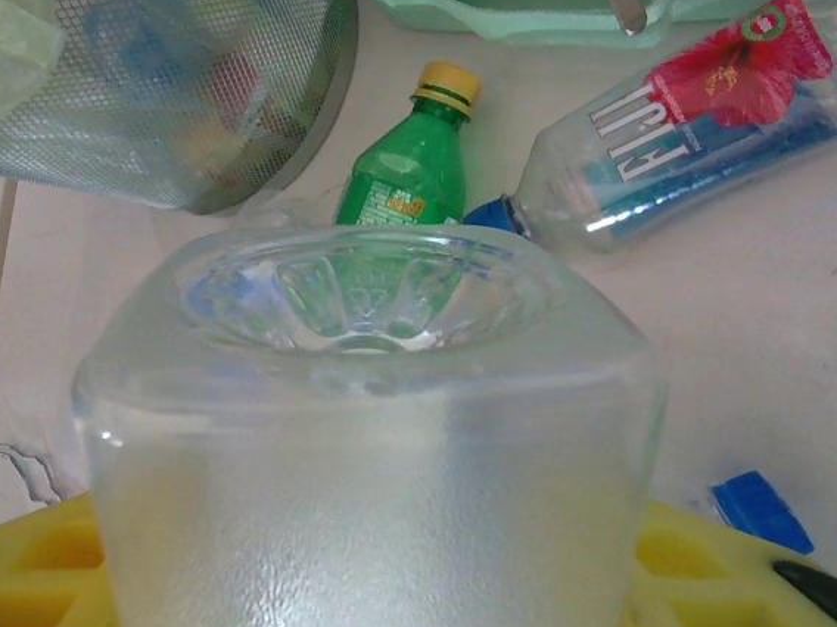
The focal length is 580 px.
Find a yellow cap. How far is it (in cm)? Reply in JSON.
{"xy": [445, 83], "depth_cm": 27.5}
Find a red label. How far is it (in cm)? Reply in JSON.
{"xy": [737, 75], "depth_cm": 19.8}
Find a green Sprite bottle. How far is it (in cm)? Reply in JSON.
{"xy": [405, 181], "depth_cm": 26.7}
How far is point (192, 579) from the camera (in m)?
0.05
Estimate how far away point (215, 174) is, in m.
0.35
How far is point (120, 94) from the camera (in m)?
0.25
